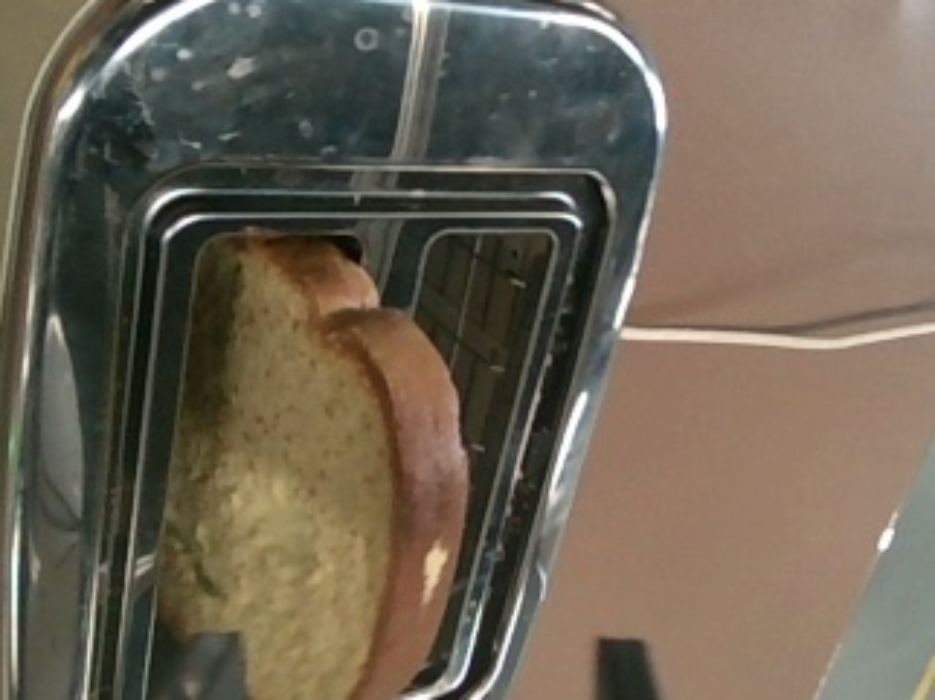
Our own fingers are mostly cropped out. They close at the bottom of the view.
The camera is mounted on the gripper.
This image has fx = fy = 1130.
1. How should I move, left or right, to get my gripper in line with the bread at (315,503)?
Left
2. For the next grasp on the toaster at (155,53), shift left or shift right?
Left
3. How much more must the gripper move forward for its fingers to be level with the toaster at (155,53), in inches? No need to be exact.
2 inches
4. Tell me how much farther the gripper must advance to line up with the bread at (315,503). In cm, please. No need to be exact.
7 centimeters
